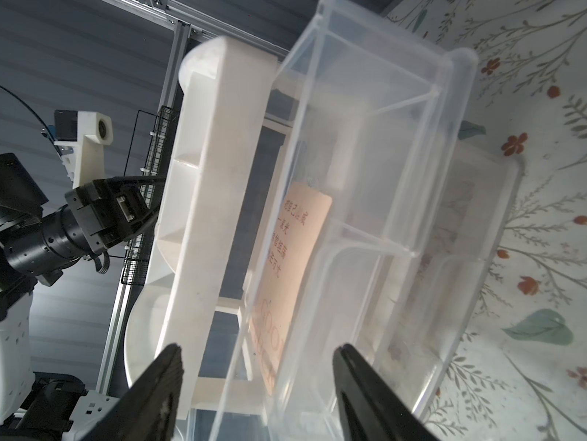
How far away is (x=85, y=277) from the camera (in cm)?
57.5

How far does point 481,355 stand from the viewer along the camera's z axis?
0.204 meters

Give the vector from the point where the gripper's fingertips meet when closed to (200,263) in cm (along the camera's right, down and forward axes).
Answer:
(-4.3, -2.6, 4.4)

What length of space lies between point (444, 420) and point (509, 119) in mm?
230

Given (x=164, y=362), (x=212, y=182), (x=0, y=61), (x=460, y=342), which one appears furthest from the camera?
(x=0, y=61)

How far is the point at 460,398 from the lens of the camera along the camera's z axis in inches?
8.25

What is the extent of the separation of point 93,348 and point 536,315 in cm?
85.1

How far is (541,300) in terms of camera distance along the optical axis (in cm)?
18.3

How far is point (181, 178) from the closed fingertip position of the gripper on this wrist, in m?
0.143

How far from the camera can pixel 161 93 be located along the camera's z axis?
0.584 metres

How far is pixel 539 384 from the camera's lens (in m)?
0.175

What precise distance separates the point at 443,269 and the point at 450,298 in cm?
2.4

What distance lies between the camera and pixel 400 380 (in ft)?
0.841

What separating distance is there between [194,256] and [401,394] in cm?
23.8

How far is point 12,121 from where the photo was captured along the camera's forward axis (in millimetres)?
483

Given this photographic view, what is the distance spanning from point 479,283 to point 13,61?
2.977ft

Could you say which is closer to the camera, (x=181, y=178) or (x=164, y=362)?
(x=164, y=362)

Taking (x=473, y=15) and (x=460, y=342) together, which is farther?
(x=473, y=15)

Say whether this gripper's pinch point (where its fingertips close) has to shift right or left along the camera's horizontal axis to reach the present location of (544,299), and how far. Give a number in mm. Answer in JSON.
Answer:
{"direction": "right", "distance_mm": 170}

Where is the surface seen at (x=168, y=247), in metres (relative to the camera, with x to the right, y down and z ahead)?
(-0.104, 0.021, 0.191)

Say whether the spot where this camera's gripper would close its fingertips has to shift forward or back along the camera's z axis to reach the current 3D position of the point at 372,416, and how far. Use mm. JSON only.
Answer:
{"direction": "back", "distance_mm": 24}

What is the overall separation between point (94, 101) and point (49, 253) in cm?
47.4

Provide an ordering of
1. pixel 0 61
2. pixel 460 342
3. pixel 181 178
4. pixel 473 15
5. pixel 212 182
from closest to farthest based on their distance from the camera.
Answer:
1. pixel 212 182
2. pixel 181 178
3. pixel 460 342
4. pixel 473 15
5. pixel 0 61

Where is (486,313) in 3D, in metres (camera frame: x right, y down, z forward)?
(0.142, 0.065, 0.207)

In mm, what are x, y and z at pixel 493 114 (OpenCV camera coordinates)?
(169, -85, 235)

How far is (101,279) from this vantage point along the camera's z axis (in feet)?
1.927

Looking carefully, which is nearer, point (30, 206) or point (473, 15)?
point (30, 206)
